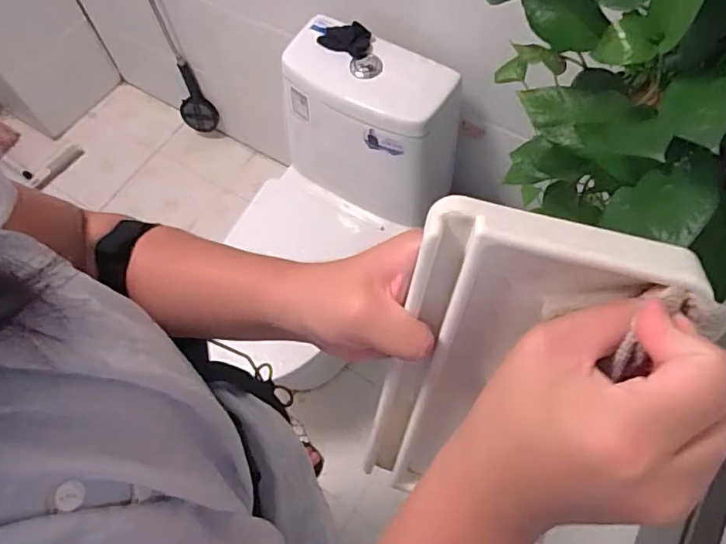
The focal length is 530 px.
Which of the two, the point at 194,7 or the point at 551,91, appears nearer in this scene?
the point at 551,91

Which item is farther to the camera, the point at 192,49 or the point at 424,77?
the point at 192,49

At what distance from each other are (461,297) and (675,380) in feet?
0.331

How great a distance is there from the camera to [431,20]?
3.505 feet

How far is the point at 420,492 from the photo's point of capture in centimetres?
25.6

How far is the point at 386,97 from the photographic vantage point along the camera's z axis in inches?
39.39

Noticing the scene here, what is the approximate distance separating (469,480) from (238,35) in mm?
1503

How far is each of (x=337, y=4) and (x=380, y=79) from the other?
273 millimetres

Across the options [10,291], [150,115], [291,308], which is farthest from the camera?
[150,115]

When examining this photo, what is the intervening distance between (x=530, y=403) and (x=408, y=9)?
3.396ft

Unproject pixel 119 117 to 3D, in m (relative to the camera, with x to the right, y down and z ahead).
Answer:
(-0.888, -0.562, 1.937)

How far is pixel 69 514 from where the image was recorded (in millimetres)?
209

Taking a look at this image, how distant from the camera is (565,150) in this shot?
1.615ft

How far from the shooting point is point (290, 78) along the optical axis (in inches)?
41.55

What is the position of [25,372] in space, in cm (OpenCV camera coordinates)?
(-13.6, 4.1, 21.4)

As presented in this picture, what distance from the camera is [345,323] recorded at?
26.9 centimetres

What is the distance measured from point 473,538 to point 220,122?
1.840 metres

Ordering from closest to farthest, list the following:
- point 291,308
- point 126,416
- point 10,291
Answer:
1. point 10,291
2. point 126,416
3. point 291,308

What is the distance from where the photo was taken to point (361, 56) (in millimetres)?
1030

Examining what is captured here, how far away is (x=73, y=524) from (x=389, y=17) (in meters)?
1.124

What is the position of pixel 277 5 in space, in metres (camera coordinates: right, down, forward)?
(-0.208, -0.647, 1.292)

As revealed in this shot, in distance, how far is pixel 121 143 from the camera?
1920 mm

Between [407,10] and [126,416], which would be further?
[407,10]
